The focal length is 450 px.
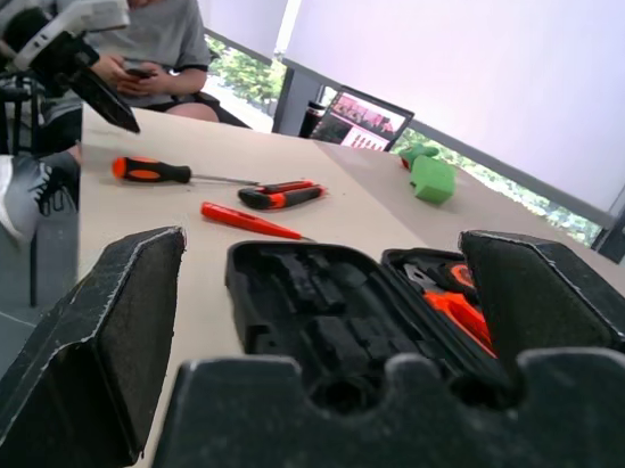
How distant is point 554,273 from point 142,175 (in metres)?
0.45

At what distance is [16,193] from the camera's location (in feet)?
2.90

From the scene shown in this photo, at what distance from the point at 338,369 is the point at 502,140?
32.22 inches

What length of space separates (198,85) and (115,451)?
1311 millimetres

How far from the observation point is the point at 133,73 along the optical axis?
3.396 ft

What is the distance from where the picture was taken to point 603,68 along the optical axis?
2.680ft

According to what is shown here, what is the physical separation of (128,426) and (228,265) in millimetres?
277

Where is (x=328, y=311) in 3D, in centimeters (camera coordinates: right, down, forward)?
(1.2, 5.9, 34.4)

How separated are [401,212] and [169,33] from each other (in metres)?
0.91

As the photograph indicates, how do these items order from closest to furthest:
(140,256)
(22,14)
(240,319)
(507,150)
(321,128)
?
(140,256), (240,319), (22,14), (507,150), (321,128)

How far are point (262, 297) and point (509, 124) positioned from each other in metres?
0.80

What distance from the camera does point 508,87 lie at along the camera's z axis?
0.94 m

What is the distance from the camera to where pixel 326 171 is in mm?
713

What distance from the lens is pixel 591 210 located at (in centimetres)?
83.0

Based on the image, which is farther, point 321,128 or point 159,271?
point 321,128

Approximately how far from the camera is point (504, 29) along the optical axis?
95.1 centimetres

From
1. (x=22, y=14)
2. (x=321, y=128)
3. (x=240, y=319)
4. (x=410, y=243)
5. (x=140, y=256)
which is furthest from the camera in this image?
(x=321, y=128)

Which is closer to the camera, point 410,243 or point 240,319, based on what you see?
point 240,319

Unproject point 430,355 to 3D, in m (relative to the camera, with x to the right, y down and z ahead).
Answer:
(0.081, 0.083, 0.309)

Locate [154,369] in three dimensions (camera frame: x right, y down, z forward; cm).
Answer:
(-2.7, 2.3, 7.6)

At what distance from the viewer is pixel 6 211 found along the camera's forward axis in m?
0.85

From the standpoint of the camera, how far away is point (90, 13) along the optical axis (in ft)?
1.35

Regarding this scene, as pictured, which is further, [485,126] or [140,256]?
[485,126]
